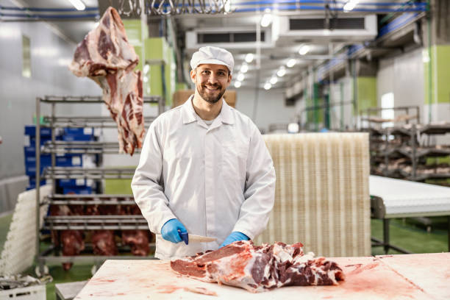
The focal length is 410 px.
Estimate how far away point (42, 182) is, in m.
7.707
